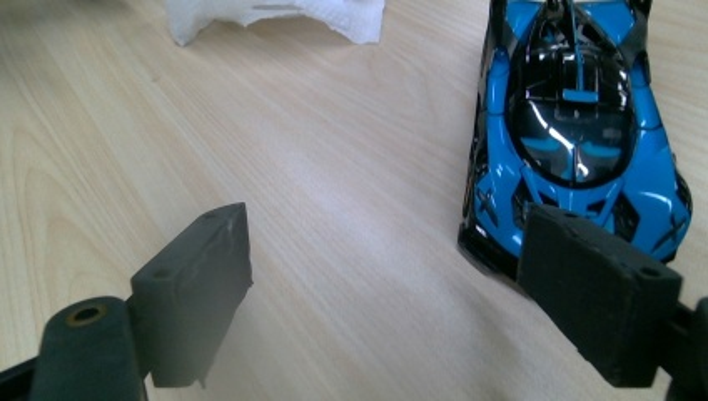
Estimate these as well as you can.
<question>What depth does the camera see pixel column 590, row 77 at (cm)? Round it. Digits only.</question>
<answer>13</answer>
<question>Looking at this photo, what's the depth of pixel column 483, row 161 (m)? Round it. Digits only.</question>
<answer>0.13</answer>
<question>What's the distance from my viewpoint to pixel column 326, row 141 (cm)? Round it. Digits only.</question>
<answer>18</answer>
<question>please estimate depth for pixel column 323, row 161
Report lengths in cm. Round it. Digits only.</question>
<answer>17</answer>
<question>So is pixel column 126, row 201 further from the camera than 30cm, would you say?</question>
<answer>No</answer>
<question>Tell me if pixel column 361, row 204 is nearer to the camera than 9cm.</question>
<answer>No</answer>
